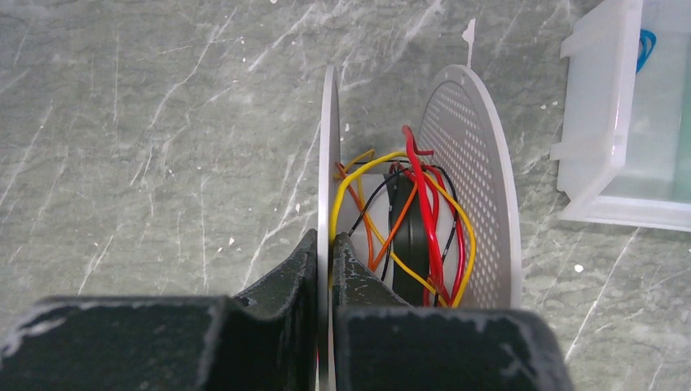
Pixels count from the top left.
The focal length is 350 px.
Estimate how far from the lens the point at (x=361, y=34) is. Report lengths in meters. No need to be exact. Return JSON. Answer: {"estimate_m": 0.31}
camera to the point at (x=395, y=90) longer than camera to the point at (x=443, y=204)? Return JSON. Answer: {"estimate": true}
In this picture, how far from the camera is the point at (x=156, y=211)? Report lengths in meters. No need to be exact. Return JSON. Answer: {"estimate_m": 0.32}
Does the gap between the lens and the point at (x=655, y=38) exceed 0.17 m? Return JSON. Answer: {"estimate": true}
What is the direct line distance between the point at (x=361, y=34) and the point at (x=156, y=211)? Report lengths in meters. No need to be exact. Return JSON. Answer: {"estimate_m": 0.24}
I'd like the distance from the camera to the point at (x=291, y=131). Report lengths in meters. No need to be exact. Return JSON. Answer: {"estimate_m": 0.31}
